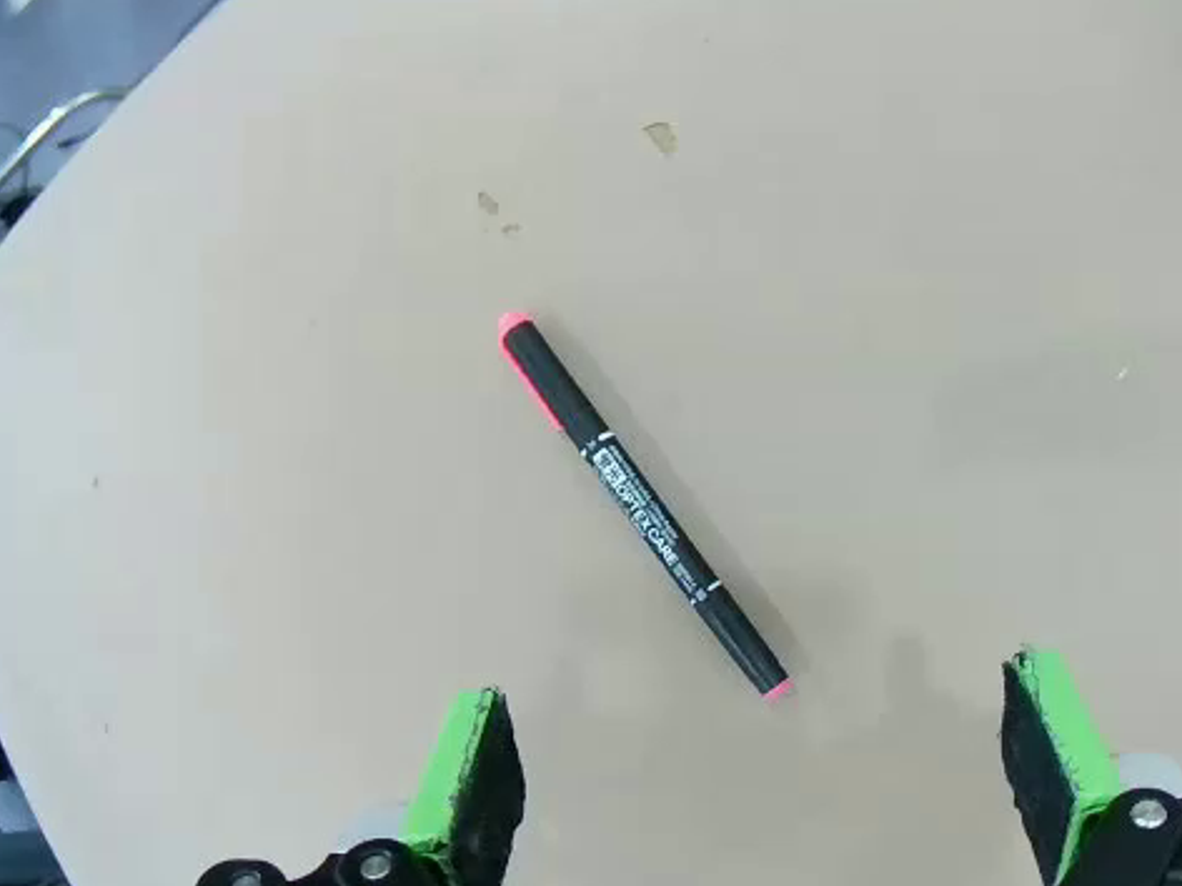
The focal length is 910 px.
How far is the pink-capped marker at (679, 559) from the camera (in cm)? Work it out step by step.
True size ≈ 13.8 cm
Endpoints: (502, 315), (778, 696)
Size in pixels = √((778 - 502)² + (696 - 315)²) = 470 px
Distance = focal length × true size / size in pixels = 910 × 13.8 / 470 = 26.7 cm
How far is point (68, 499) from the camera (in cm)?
29.4
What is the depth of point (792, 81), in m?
0.262
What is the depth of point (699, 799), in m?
0.244
